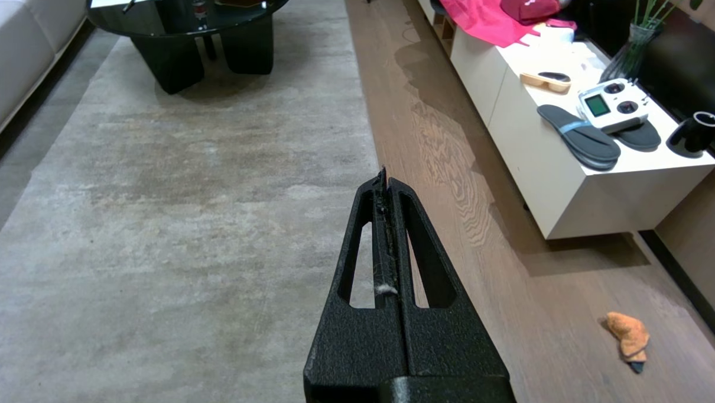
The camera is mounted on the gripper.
What's farther from the viewpoint: pixel column 620, row 308 or pixel column 9, row 150?
Answer:
The farther one is pixel column 9, row 150.
When you look at this photo, can you tell me which of the two, pixel column 49, row 211 or pixel column 628, row 313, is positioned farther away from the camera that took it?
Answer:
Farther: pixel column 49, row 211
How far from the camera would you say pixel column 648, row 90 is? Measure in m.
Answer:
Close to 1.32 meters.
